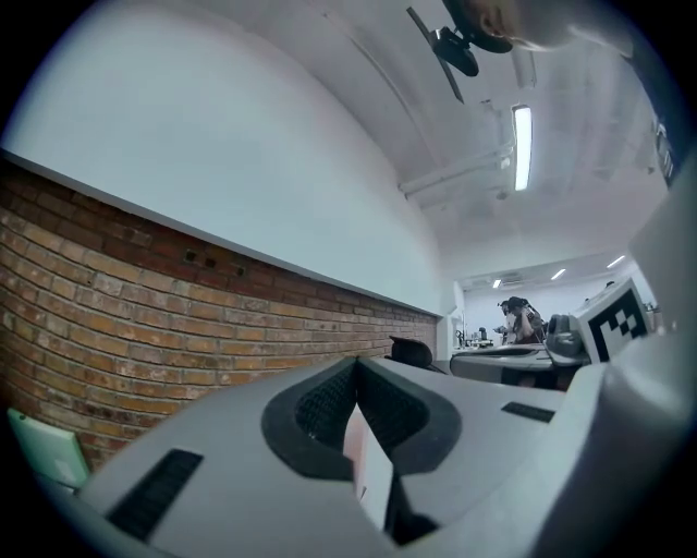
viewer distance to the spot at <496, 299>: 4.52 m.
Euclidean the spot at <392, 311>–the spot at <485, 268>: 2.39 m.
camera distance difference the spot at <466, 293> vs the spot at <485, 268>: 2.59 m.
camera-to-spot at <247, 352> distance: 0.53 m.
camera range to the spot at <440, 240>: 3.14 m.
